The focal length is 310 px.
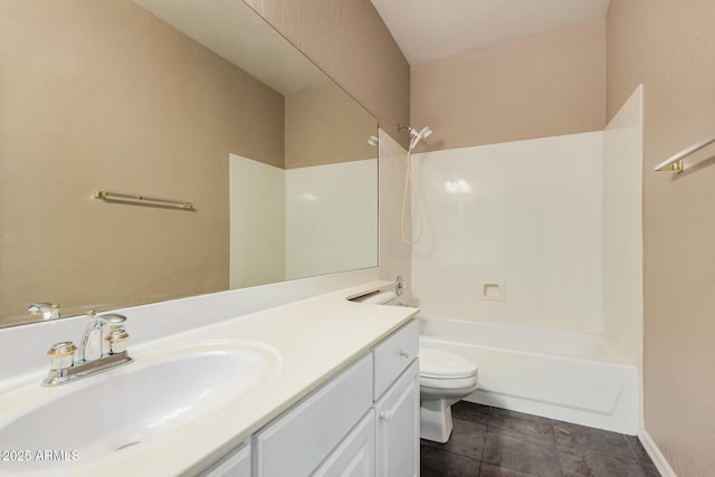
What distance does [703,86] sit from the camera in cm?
111

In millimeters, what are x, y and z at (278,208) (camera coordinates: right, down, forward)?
(-349, -134, 1377)

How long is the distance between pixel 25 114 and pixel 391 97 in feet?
7.02

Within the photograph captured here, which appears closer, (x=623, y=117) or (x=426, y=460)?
(x=426, y=460)

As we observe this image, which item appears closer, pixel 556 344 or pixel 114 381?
pixel 114 381

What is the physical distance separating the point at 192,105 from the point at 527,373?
215 centimetres

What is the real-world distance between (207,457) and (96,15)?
993 mm

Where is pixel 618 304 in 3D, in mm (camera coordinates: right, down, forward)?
(1609, 406, 1915)

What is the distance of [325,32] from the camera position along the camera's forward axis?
5.14 feet

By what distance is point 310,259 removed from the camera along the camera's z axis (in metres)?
1.52

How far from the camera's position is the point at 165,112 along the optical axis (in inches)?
35.8

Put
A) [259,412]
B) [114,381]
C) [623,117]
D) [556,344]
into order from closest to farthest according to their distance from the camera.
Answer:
[259,412] → [114,381] → [623,117] → [556,344]

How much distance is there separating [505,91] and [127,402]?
2870 mm

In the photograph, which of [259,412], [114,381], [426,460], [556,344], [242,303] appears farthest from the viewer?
[556,344]

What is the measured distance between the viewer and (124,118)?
2.64ft

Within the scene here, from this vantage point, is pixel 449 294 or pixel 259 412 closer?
pixel 259 412

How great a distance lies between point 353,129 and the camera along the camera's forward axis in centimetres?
191

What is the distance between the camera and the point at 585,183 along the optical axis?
2230mm

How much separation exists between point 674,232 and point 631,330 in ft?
2.29

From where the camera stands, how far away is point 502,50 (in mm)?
2459

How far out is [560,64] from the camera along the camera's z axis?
231 centimetres

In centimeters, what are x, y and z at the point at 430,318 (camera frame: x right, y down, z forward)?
(60, 66, 254)

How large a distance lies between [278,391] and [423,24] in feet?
8.37
